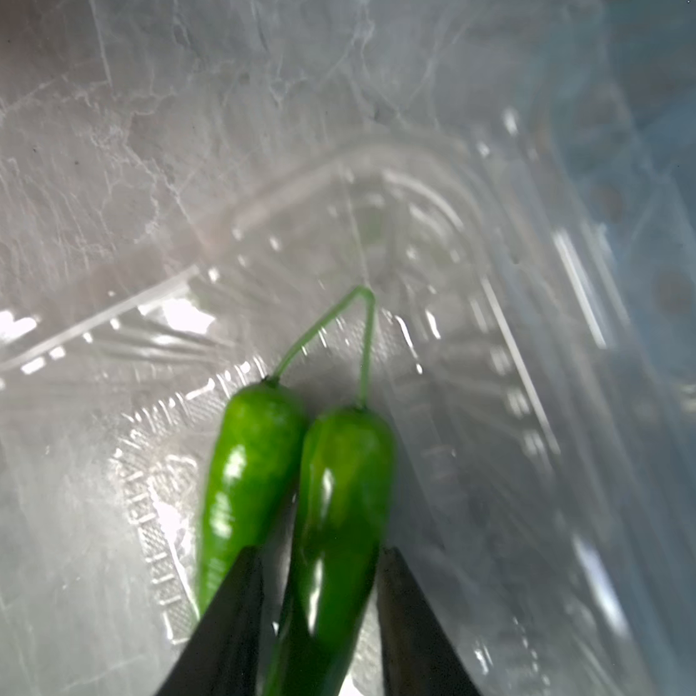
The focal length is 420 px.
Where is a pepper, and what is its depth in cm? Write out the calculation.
Pixel: (349, 452)
Edge pixels: (297, 506), (386, 522)
Size in the image = sqrt((386 - 297)**2 + (522 - 506)**2) = 90 px
Actual size ~ 2.2 cm
Distance from the camera = focal length * actual size / size in the image = 420 * 2.2 / 90 = 10.3 cm
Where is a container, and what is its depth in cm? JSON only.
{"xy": [649, 387], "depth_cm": 10.2}
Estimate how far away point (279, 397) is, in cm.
11.1
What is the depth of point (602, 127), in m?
0.106
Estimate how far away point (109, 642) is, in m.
0.131
